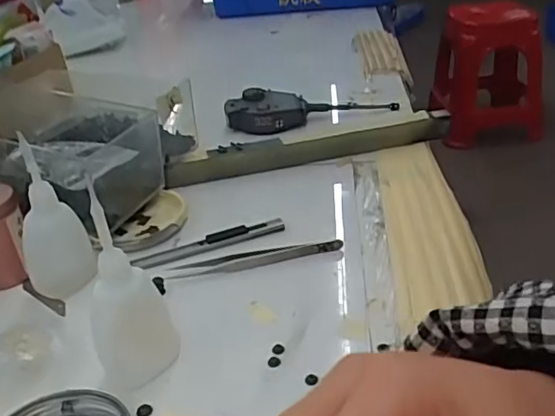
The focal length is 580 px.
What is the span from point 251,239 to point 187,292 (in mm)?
67

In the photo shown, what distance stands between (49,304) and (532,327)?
1.077ft

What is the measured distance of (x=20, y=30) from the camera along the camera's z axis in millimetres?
663

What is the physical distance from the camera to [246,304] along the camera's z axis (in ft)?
1.279

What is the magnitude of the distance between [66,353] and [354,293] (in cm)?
17.9

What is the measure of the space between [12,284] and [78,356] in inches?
5.15

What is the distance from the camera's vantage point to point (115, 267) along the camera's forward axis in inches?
12.44

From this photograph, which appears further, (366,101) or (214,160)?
(366,101)

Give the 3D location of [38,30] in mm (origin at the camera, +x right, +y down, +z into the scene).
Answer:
(-268, -200, 668)

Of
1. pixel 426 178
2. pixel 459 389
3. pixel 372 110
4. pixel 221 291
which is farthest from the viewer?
pixel 372 110

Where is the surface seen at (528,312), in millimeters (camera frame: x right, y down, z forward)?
(87, 36, 196)

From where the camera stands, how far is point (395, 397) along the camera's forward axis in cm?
15.4

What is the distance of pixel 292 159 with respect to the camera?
21.60 inches

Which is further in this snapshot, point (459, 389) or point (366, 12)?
point (366, 12)

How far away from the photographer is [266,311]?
38.2 cm

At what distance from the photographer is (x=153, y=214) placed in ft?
1.634

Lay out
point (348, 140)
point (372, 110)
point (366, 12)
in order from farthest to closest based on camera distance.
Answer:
point (366, 12), point (372, 110), point (348, 140)

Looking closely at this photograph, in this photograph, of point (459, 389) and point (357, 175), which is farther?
point (357, 175)

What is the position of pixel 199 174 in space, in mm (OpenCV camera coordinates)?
(-71, -31, 536)

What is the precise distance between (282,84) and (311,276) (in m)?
1.024

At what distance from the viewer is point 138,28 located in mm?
1120

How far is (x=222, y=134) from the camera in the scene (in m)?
0.639

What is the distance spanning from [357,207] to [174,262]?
0.158 metres
